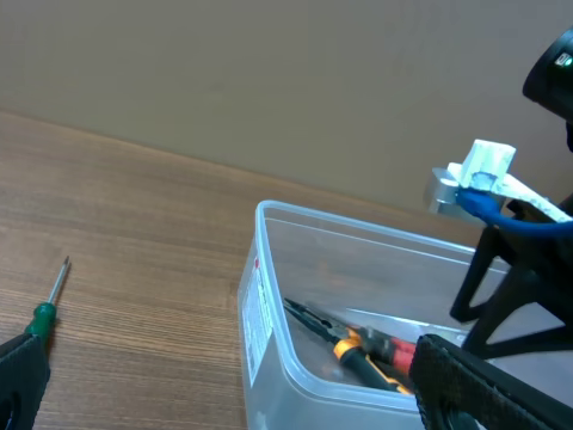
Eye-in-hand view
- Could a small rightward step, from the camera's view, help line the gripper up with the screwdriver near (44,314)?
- no
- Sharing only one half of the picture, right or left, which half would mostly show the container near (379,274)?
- right
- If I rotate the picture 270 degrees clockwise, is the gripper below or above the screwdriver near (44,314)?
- above
